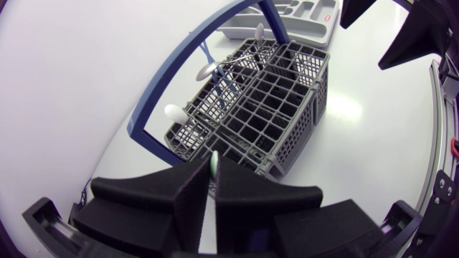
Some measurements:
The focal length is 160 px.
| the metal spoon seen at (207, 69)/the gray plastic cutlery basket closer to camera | gray plastic cutlery basket |
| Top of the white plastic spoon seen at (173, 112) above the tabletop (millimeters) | 150 |
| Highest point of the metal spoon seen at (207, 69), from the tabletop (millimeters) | 145 |
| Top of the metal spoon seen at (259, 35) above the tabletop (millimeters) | 145 |
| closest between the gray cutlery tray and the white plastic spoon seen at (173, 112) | white plastic spoon |
